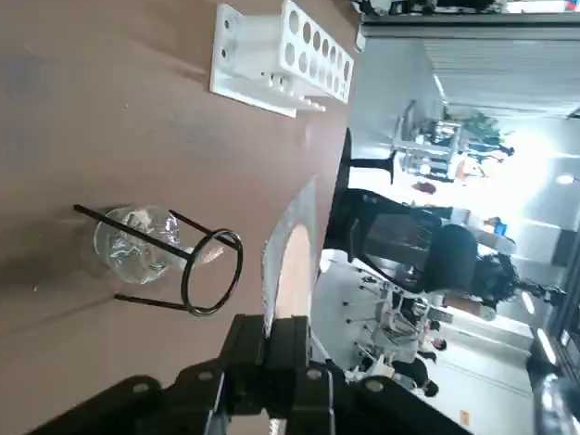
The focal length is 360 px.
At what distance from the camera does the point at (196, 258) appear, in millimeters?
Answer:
Roughly 294 millimeters from the viewpoint.
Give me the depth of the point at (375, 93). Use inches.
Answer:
About 140.5 inches.
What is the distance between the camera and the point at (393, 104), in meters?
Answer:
Approximately 4.157 meters.
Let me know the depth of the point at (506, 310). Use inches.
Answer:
I'd estimate 232.7 inches.
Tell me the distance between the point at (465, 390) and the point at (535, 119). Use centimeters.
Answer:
445.7 centimeters
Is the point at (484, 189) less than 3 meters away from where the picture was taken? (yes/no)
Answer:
no
